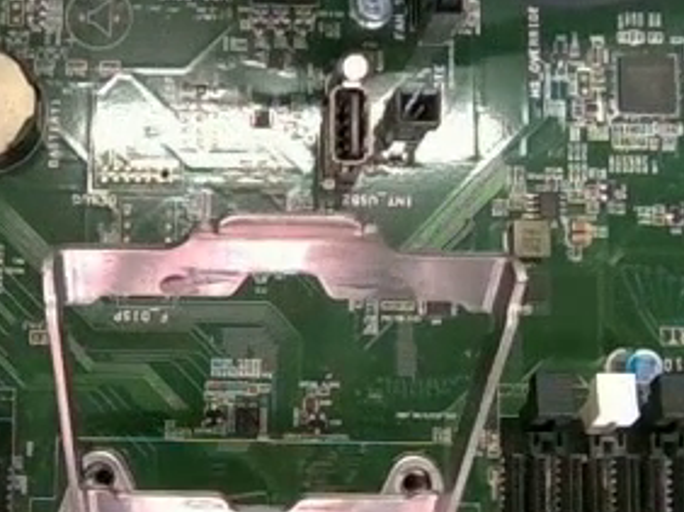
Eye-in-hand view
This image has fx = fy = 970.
**Question:** How much jaw opening does the chip at pixel (648,76) require?
**Answer:** I'd say 1.1 cm.

**Question:** What's the z-distance of the chip at pixel (648,76) from the camera?
**Answer:** About 17.8 cm from the camera.

